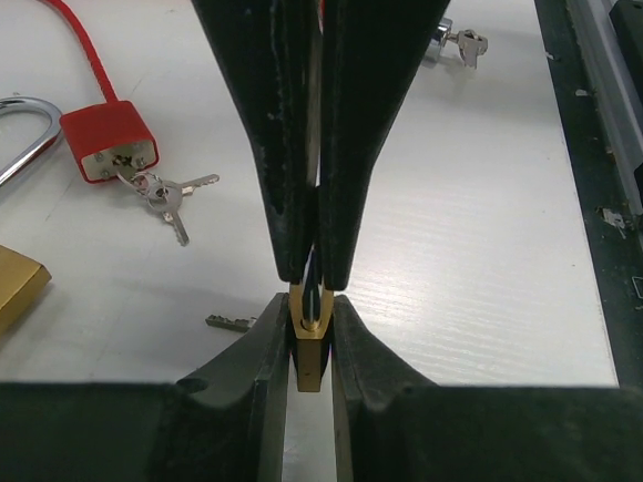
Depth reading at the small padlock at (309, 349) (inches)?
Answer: ~4.5 inches
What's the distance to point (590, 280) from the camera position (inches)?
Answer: ~7.5 inches
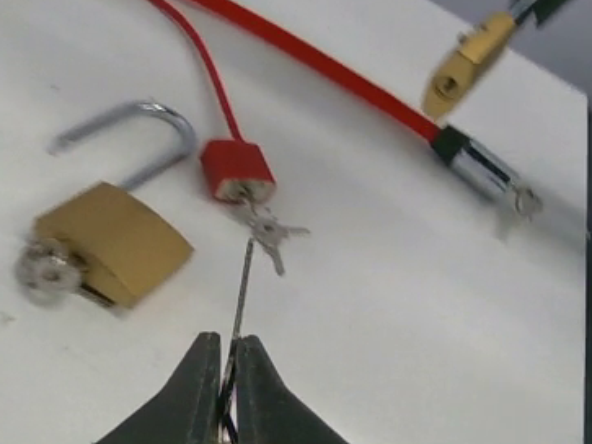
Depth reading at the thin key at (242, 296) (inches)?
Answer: ~11.8 inches
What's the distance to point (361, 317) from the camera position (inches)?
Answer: ~12.8 inches
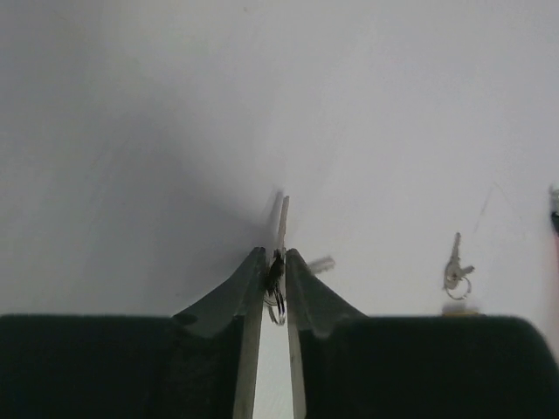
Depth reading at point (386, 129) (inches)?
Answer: ~7.2 inches
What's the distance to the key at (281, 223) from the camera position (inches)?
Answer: ~6.0 inches
